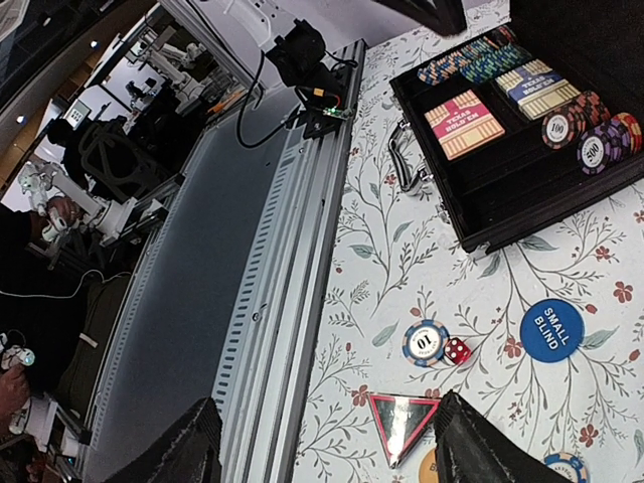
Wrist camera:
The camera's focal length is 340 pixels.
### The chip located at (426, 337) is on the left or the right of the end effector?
right

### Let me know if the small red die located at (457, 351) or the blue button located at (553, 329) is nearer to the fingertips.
small red die

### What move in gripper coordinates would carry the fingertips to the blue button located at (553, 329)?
right: 6.5 inches, down: 2.3 inches, forward: 3.6 inches

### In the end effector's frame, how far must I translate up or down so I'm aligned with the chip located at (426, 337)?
down: 3.8 inches

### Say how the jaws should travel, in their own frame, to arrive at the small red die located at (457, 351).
right: 3.8 inches, down: 3.4 inches, forward: 4.3 inches

